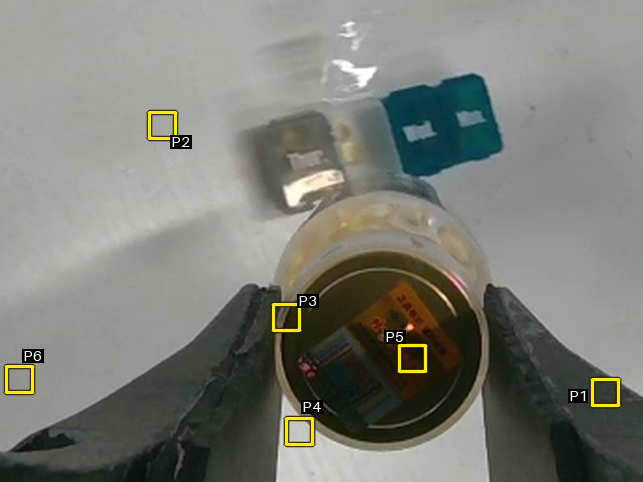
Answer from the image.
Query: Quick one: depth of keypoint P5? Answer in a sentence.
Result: It's about 0.132 metres away.
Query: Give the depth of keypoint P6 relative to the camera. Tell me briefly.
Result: 0.274 metres or so.
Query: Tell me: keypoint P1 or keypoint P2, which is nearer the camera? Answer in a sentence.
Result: Keypoint P1 is closer.
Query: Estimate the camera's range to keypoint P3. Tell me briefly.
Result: Estimated at 0.129 metres.
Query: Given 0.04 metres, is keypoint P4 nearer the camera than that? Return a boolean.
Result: False
